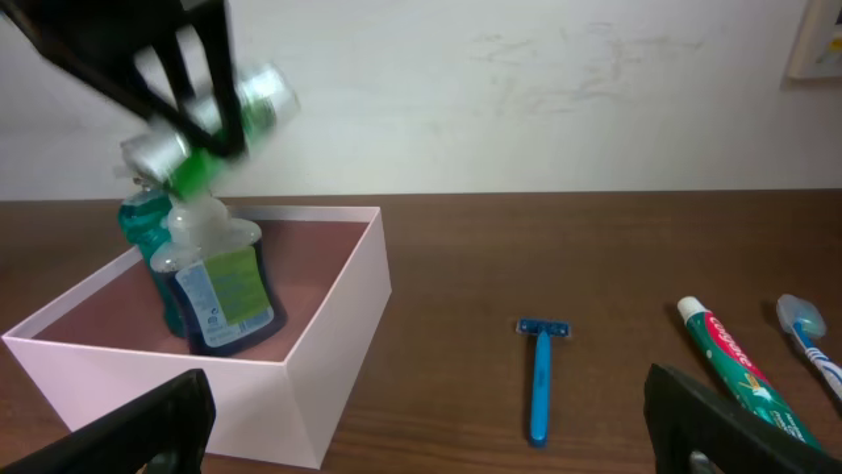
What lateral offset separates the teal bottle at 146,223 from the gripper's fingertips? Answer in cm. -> Probably 21.2 cm to the left.
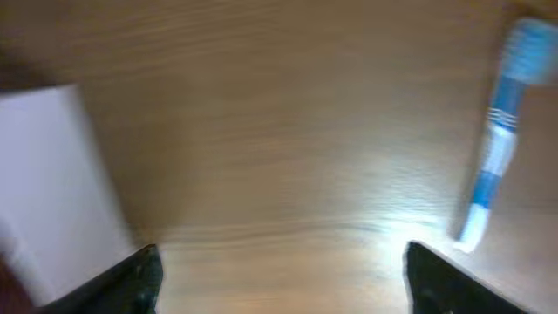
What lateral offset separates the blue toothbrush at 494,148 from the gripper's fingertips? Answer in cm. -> Probably 17.6 cm to the right.
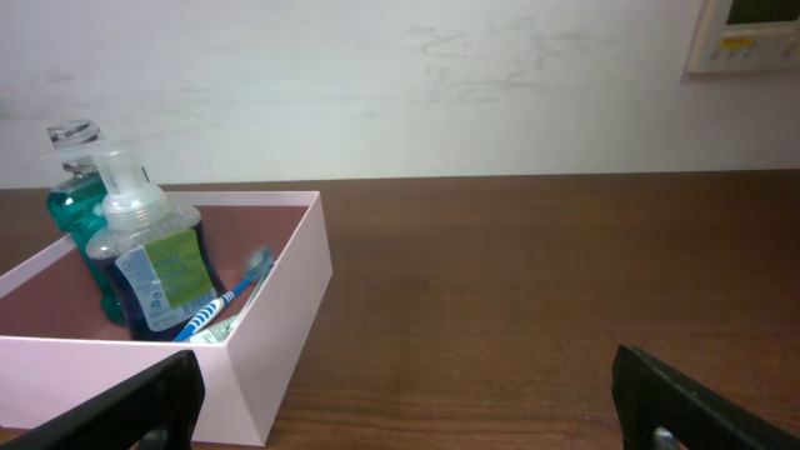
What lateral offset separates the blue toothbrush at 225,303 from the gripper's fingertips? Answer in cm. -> Probably 15.5 cm to the left.
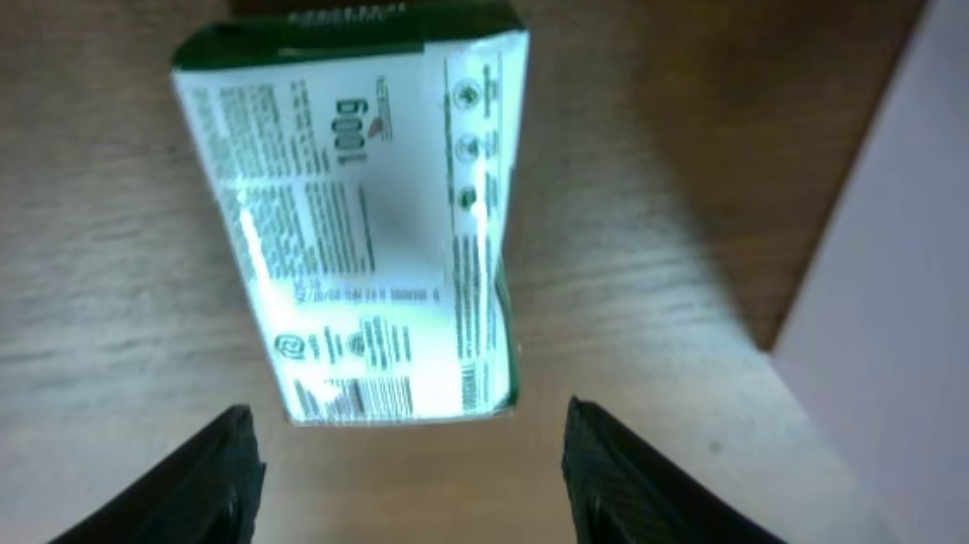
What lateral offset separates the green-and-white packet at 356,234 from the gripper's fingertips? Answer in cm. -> Probably 1.0 cm to the left.
